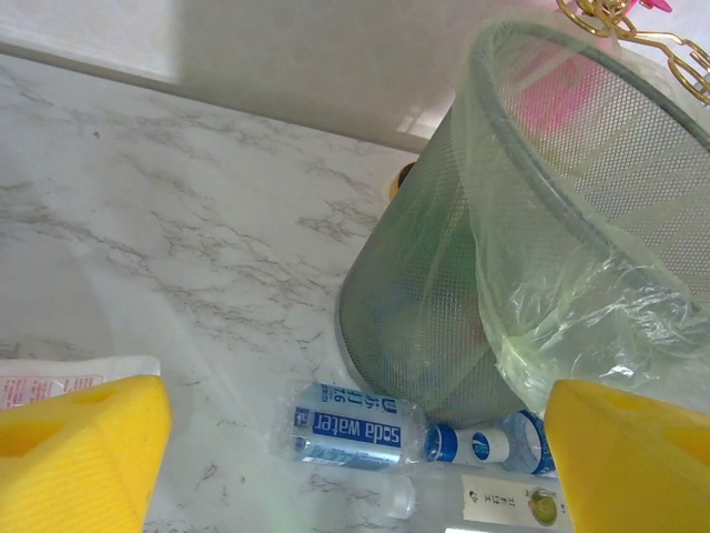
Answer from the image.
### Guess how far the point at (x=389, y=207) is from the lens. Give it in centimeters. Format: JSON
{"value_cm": 37.4}

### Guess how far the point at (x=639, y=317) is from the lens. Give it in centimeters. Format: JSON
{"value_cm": 18.8}

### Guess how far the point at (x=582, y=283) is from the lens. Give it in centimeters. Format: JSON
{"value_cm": 19.4}

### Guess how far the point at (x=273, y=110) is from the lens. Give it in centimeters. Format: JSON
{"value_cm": 59.2}

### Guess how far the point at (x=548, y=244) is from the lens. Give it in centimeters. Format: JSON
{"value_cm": 20.5}

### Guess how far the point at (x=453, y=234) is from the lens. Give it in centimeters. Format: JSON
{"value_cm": 27.3}

